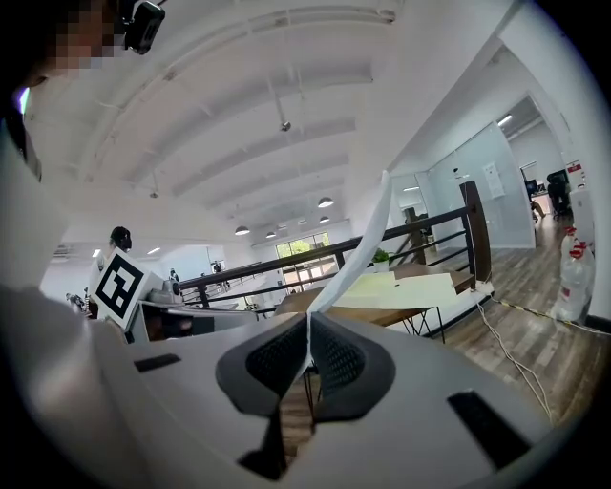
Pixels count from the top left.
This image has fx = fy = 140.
* **the point at (286, 205)-the point at (304, 139) closer to camera:** The point at (304, 139)
* **the point at (243, 229) distance from viewpoint:** 446 cm
* **range the point at (286, 200) to the point at (263, 187):** 118 cm
* **the point at (246, 148) z-depth:** 288 cm
* **line length the point at (354, 310) to the point at (286, 205):** 550 cm
* **sensor-to-point at (286, 200) distance:** 542 cm
